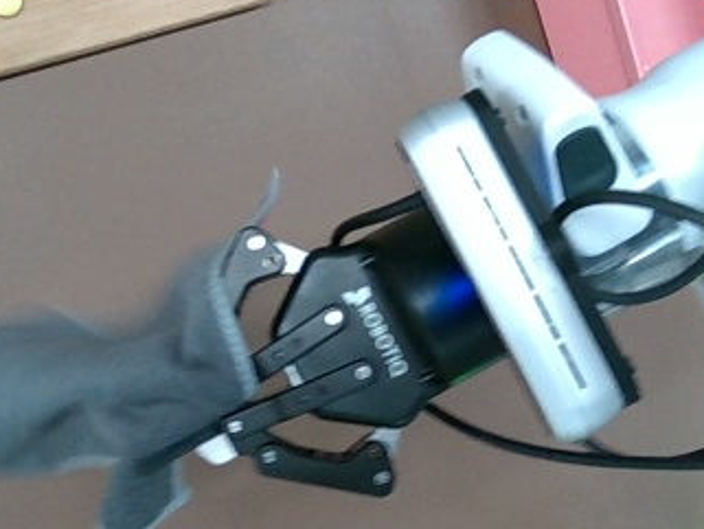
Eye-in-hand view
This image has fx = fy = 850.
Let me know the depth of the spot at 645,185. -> ~31 cm.
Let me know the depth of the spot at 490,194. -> ~31 cm.
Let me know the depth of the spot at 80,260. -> ~60 cm.
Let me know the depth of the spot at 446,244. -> ~33 cm.
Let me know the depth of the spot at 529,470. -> ~80 cm.
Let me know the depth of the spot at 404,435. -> ~73 cm.
